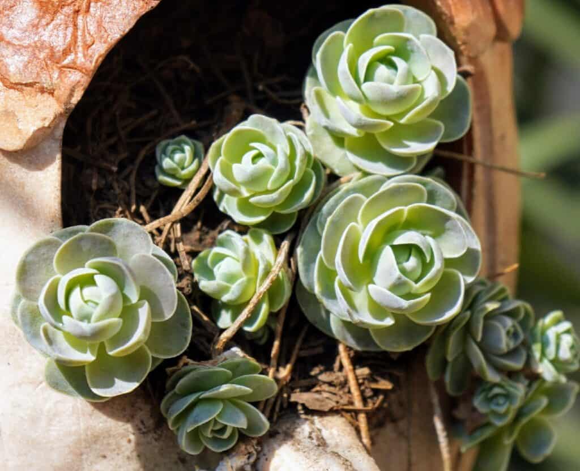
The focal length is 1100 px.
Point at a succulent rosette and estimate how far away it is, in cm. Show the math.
Location: (386, 262)
Edge pixels: (311, 321), (459, 201)
Apparent size = sqrt((459 - 311)^2 + (321 - 201)^2) = 191 px
True size ≈ 7.2 cm
Distance from the camera = focal length * true size / apparent size = 1100 * 7.2 / 191 = 41.5 cm
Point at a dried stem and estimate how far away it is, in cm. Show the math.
Location: (256, 296)
Edge pixels: (214, 355), (294, 233)
Apparent size = sqrt((294 - 214)^2 + (355 - 233)^2) = 146 px
True size ≈ 5.6 cm
Distance from the camera = focal length * true size / apparent size = 1100 * 5.6 / 146 = 42.2 cm
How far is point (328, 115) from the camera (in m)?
0.442
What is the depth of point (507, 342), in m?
0.454
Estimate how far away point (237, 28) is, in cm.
51.8
